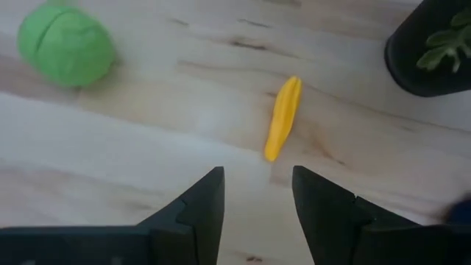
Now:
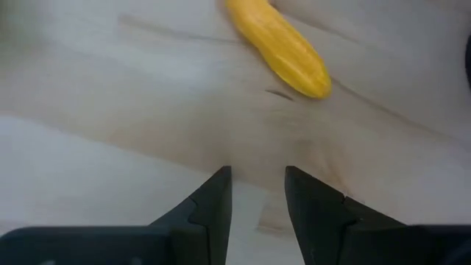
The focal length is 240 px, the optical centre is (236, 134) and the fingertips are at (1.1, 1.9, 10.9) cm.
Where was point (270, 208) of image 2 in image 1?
[278, 168]
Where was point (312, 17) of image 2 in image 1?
[284, 50]
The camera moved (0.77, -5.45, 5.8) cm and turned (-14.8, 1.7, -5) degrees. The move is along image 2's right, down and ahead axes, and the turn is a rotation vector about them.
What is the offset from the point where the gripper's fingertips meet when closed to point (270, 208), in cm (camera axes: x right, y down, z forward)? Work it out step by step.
Match in image 1: (278, 168)
Lens distortion: small
Without the rotation = (278, 168) rotated by (14.8, -1.7, 5) degrees = (270, 109)
Parallax in y = 109 - 208 = -99 px
Pixels from centre = 109 - 134 = -25 px
Depth = (focal length * move down - pixels from centre * move ahead) / parallax = (240 * (-5.45) - (-25) * 5.8) / (-99) = (-1308 - (-145)) / (-99) = -1163 / (-99) = 11.7 cm
Right of the camera = (x - centre x) * depth / focal length = (270 - 236) * 11.7 / 240 = 1.7 cm
Down from the camera = (y - centre y) * depth / focal length = (208 - 134) * 11.7 / 240 = 3.6 cm
Offset = (right, down, depth) - fingertips = (1.7, 3.6, 11.7) - (1.1, 1.9, 10.9) = (0.6, 1.7, 0.8) cm
Between the fingers? no
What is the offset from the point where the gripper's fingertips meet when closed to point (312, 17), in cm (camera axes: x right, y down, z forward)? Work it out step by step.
Match in image 1: (284, 50)
Lens distortion: small
Without the rotation = (284, 50) rotated by (14.8, -1.7, 5) degrees = (294, -22)
Parallax in y = -22 - 17 = -39 px
Pixels from centre = -22 - 134 = -156 px
Depth = (focal length * move down - pixels from centre * move ahead) / parallax = (240 * (-5.45) - (-156) * 5.8) / (-39) = (-1308 - (-904.8)) / (-39) = -403.2 / (-39) = 10.3 cm
Right of the camera = (x - centre x) * depth / focal length = (312 - 236) * 10.3 / 240 = 3.3 cm
Down from the camera = (y - centre y) * depth / focal length = (17 - 134) * 10.3 / 240 = -5.0 cm
Offset = (right, down, depth) - fingertips = (3.3, -5.0, 10.3) - (1.1, 1.9, 10.9) = (2.2, -6.9, -0.6) cm
Between the fingers? no
